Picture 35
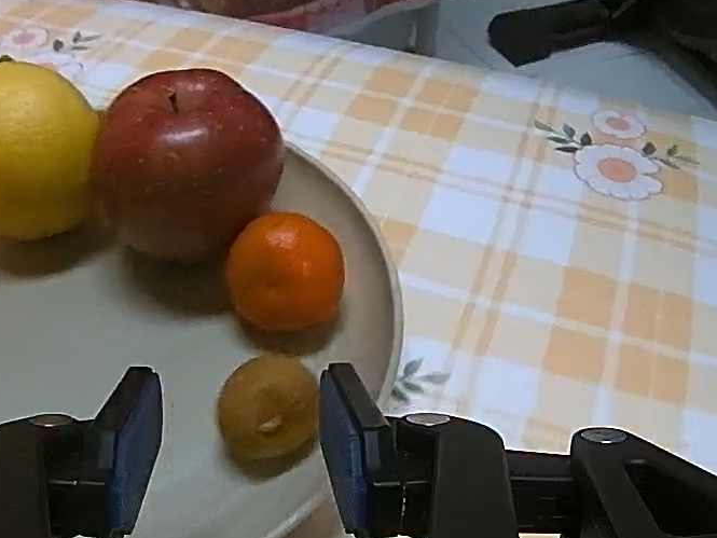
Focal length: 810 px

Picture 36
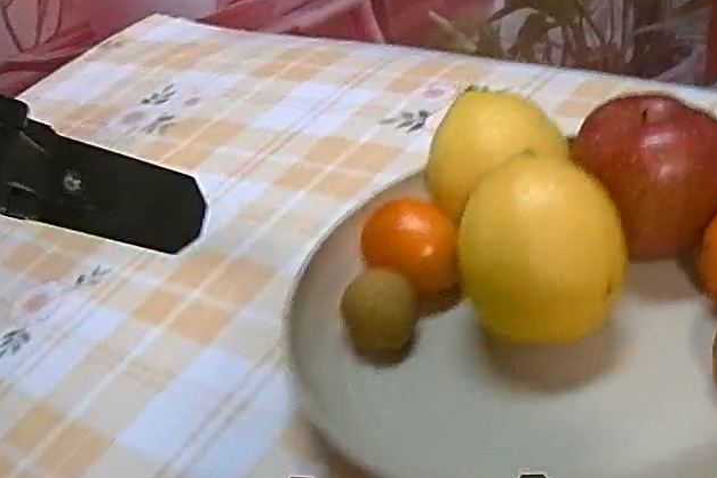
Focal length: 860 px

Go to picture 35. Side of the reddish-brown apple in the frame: left.
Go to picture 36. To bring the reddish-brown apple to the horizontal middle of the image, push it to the left.
